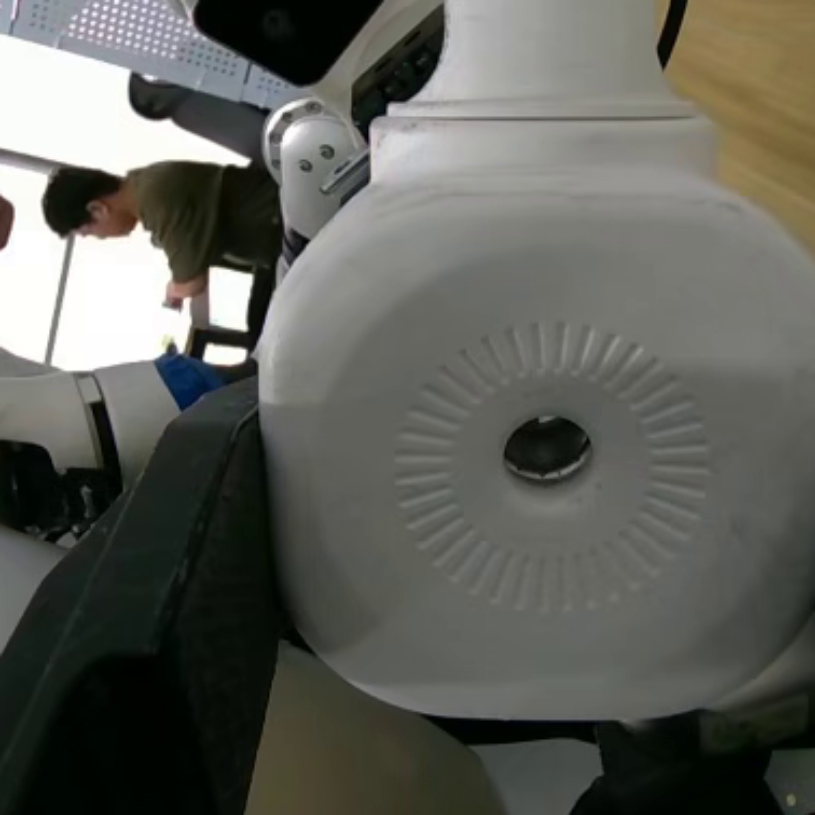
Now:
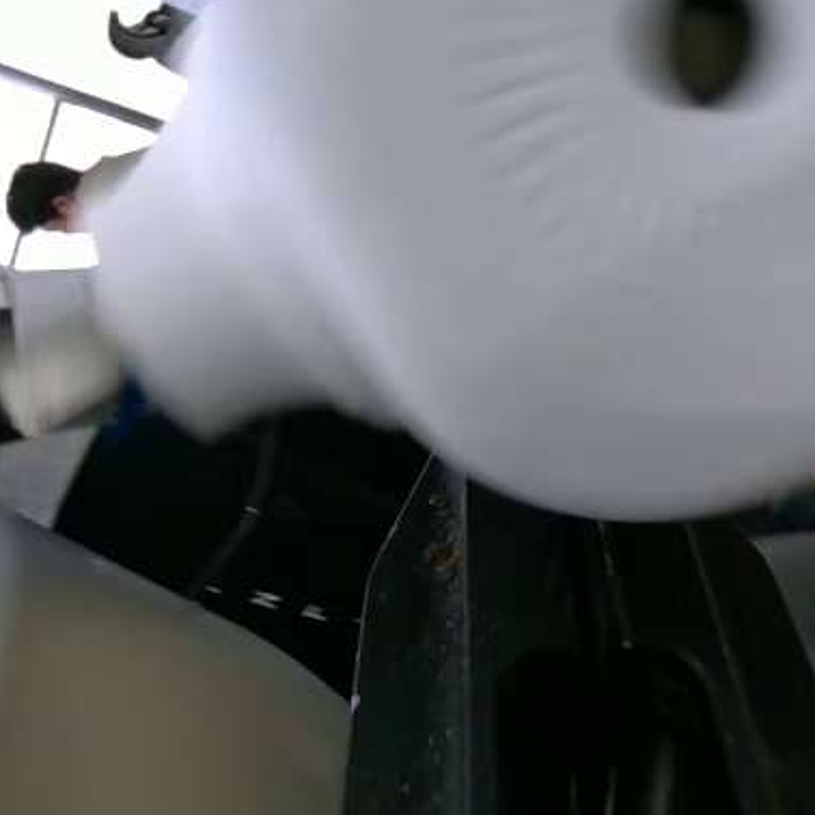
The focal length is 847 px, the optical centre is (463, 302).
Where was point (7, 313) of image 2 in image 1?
[100, 406]
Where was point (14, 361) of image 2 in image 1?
[113, 442]
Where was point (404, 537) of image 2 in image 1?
on the gripper
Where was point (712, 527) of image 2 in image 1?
on the gripper
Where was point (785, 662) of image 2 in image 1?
on the gripper
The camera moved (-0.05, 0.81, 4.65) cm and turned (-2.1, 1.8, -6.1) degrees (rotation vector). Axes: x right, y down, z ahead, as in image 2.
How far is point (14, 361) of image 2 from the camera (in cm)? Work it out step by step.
Same point in image 1: (113, 442)
Lens distortion: small
Corrected for the turn = (113, 442) rotated by (2.1, -1.8, 6.1) degrees = (72, 372)
Shift in x = 72 − 14 = 58 px
Pixels from centre = 72 − 463 = -391 px
Depth = (focal length × move right − pixels from centre × move ahead) / shift = (847 × (-0.05) − (-391) × 4.65) / 58 = (-42.35 − (-1818.15)) / 58 = 1775.8 / 58 = 30.6 cm
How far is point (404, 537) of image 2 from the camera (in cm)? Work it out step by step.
Same point in image 1: it moves with the camera, so can't triangulate
Depth by eye ≈ 6.9 cm
